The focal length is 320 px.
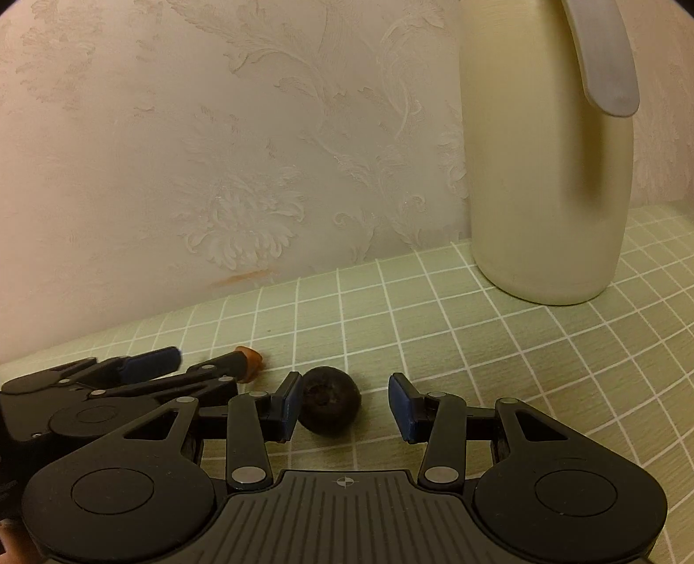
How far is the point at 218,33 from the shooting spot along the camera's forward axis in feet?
0.669

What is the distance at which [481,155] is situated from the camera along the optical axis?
195 millimetres

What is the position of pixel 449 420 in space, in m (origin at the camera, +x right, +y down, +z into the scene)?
(0.027, 0.036, 0.078)

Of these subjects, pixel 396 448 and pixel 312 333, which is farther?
pixel 312 333

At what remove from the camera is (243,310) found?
0.962 ft

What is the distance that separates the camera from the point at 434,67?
234 millimetres

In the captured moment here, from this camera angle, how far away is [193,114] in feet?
0.796

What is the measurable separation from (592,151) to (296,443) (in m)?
0.240

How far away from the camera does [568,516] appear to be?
1.43 inches

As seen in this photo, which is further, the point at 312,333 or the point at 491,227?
the point at 312,333

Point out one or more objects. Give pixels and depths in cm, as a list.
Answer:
- dark round fruit (330,400): 16.9 cm
- orange fruit (251,360): 22.0 cm

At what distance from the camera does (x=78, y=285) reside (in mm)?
322

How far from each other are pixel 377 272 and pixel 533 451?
0.240 m

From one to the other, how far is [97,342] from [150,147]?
242 mm

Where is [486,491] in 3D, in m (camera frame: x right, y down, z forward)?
(0.026, 0.039, 0.048)

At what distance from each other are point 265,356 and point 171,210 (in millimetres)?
178

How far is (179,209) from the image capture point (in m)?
0.291

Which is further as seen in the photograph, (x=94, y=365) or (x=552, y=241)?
(x=552, y=241)
